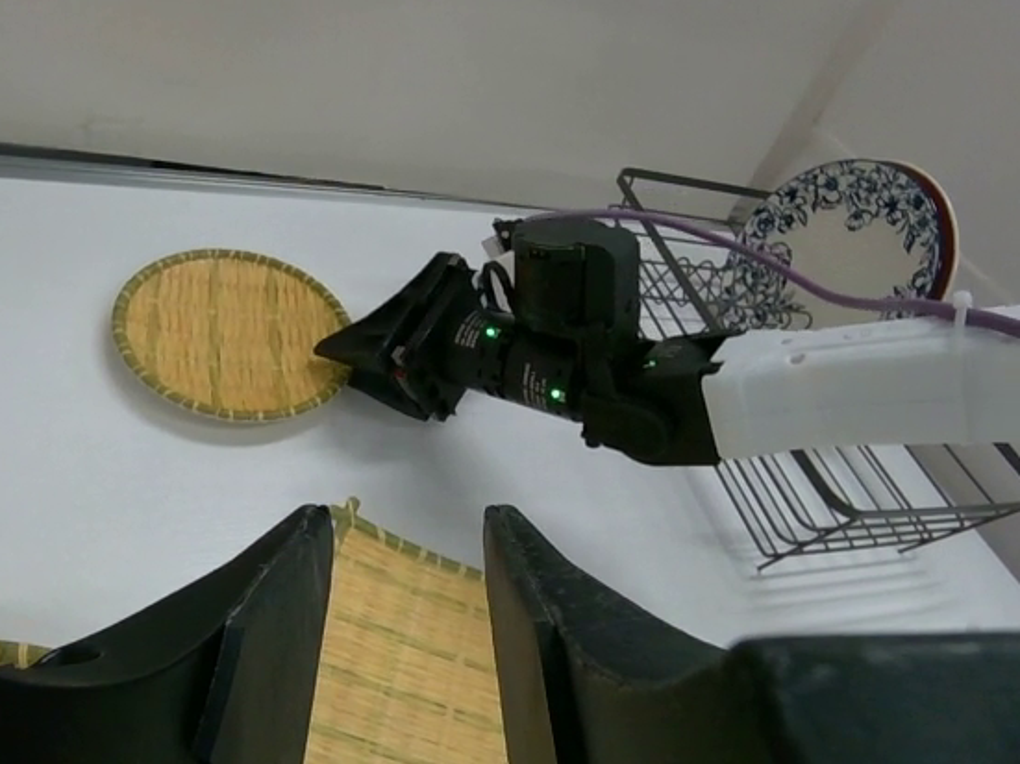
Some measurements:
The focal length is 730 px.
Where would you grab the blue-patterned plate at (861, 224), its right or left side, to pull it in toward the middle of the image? Left
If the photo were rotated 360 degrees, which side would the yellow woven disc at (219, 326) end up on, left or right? Left
